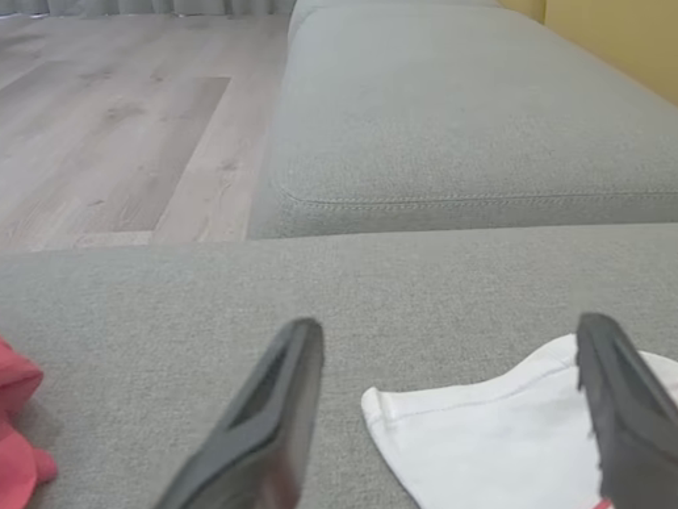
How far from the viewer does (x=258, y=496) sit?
7.7cm

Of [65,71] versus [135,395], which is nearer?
[135,395]

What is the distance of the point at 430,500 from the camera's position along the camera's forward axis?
9.15 inches

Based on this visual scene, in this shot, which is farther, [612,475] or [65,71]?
[65,71]

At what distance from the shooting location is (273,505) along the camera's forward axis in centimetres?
8.1

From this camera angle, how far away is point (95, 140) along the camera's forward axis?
1.841 meters

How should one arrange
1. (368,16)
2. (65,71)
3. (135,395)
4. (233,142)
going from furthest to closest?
1. (65,71)
2. (233,142)
3. (368,16)
4. (135,395)

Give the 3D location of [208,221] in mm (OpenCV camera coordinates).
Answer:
(-256, -65, 1357)

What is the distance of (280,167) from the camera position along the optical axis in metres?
0.679

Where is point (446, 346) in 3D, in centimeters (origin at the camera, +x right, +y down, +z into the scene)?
(5.4, 4.6, 31.8)

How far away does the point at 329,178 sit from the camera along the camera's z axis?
631mm

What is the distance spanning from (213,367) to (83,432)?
0.061 m

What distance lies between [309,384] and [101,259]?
1.260 ft

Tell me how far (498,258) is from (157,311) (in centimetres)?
20.7

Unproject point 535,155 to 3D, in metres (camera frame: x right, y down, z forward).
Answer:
(0.199, -0.101, 0.634)

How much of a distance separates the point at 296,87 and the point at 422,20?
17.16 inches

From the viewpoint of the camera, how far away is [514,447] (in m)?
0.248

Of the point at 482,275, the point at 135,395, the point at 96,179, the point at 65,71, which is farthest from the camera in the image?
the point at 65,71

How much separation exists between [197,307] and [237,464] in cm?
30.4

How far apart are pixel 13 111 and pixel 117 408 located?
2051mm

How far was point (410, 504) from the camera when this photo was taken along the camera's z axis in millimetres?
237

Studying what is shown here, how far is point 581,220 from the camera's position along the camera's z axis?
0.605 metres

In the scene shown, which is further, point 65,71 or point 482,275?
point 65,71
